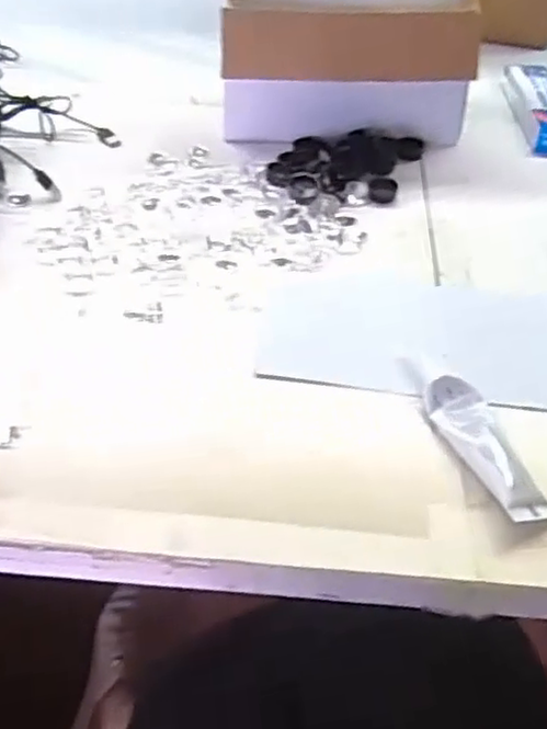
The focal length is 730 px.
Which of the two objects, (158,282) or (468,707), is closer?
(468,707)

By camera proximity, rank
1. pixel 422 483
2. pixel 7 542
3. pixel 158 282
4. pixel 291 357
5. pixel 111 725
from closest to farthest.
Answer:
1. pixel 7 542
2. pixel 422 483
3. pixel 291 357
4. pixel 158 282
5. pixel 111 725

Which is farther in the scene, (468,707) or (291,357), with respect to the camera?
(291,357)

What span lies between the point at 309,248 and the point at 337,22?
194 mm

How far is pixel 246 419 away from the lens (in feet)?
1.605

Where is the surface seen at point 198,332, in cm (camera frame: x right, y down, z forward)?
(-5.4, -2.4, 53.4)

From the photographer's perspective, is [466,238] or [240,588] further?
[466,238]

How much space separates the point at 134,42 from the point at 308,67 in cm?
38.3

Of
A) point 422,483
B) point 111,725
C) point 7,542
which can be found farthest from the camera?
point 111,725

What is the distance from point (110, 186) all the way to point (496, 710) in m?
0.503

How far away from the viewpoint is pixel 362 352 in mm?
523

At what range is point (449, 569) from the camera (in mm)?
407

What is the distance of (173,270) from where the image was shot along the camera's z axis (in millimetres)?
579

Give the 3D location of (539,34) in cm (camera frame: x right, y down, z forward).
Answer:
(33.8, -41.8, 89.8)

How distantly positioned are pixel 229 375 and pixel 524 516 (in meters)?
0.207

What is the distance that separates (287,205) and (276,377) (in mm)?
192

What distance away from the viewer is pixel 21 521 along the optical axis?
1.390 feet

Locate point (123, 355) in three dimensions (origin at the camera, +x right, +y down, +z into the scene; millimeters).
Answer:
(-106, -7, 517)

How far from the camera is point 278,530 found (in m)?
0.432

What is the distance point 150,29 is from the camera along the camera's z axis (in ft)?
3.054

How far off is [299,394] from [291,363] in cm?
2.5

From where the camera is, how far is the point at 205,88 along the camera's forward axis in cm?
81.9

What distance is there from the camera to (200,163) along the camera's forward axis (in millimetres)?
691
